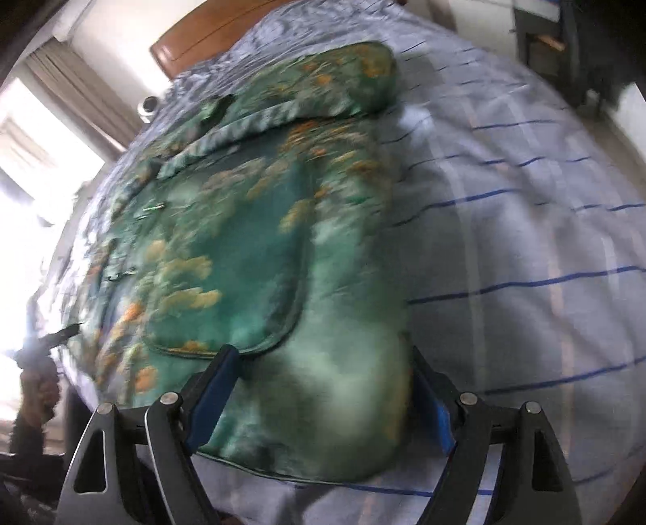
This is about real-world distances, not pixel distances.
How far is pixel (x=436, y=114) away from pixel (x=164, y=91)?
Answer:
252.3 cm
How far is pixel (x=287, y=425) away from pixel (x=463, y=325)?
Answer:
9.8 cm
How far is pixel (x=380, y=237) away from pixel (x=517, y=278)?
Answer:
8.0 cm
